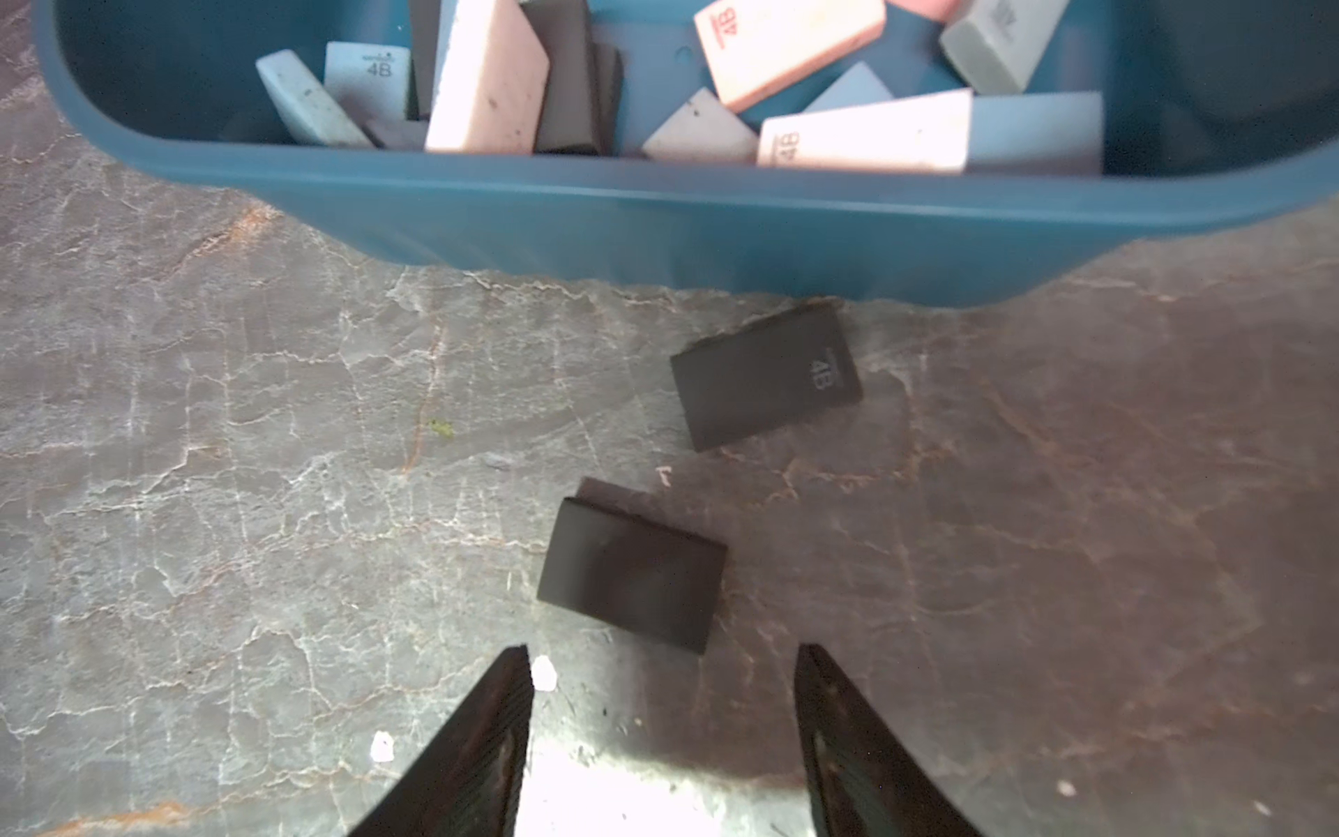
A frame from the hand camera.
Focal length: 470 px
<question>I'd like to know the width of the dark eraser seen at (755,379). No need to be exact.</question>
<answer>25 mm</answer>
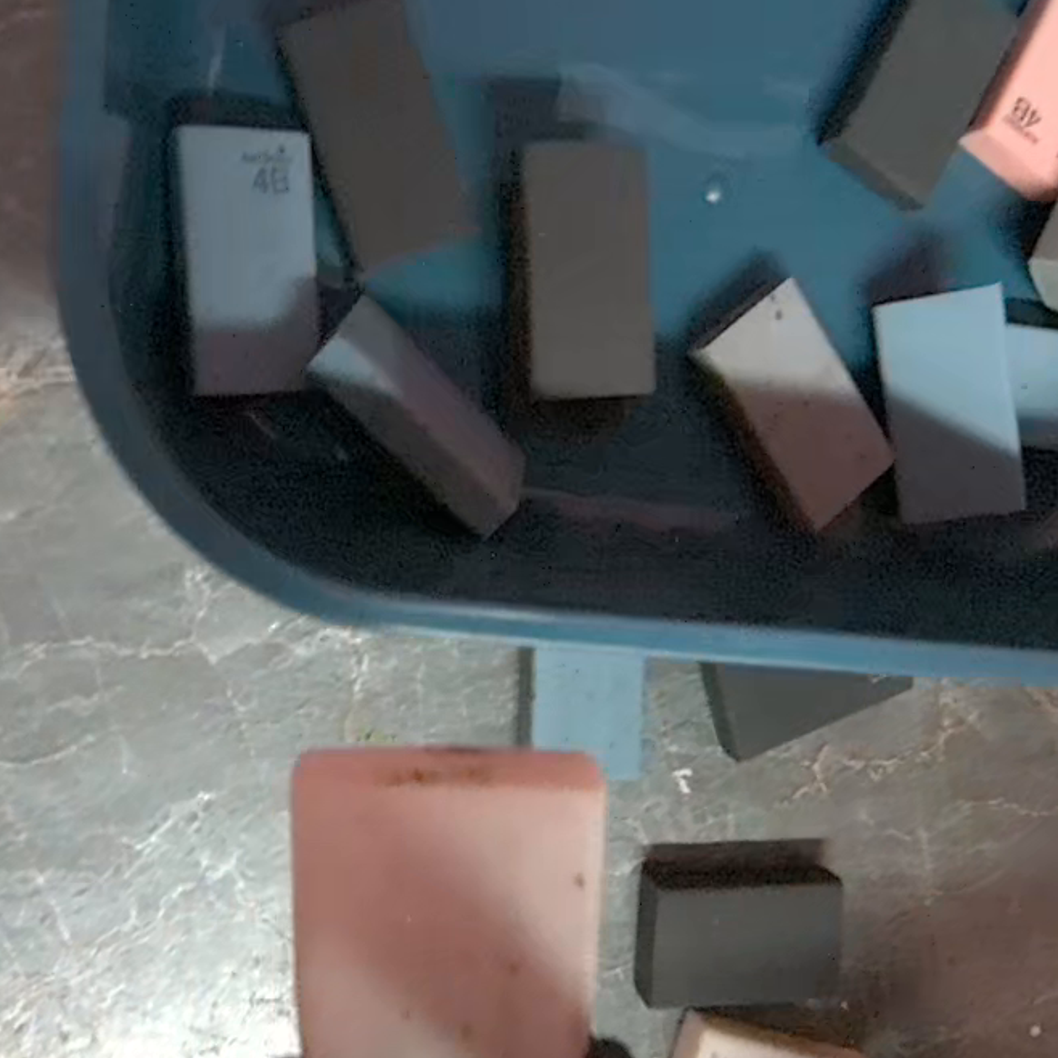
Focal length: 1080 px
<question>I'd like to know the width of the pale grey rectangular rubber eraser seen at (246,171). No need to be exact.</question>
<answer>24 mm</answer>
